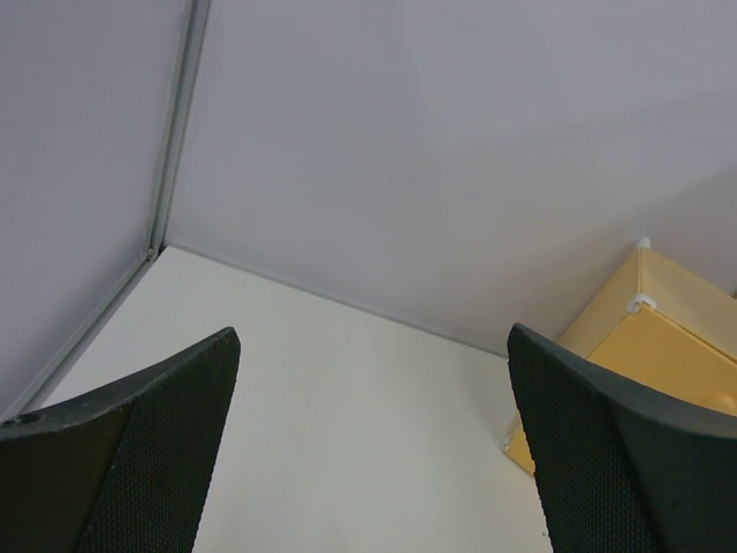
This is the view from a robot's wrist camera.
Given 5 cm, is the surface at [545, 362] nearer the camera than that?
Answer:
No
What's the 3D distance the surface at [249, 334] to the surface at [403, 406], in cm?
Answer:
Roughly 29.6 cm
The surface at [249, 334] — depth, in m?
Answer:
Roughly 0.779 m
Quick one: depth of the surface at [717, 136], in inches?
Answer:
Roughly 31.8 in
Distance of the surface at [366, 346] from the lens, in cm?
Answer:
Roughly 87.7 cm
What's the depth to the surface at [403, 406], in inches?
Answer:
Roughly 31.1 in
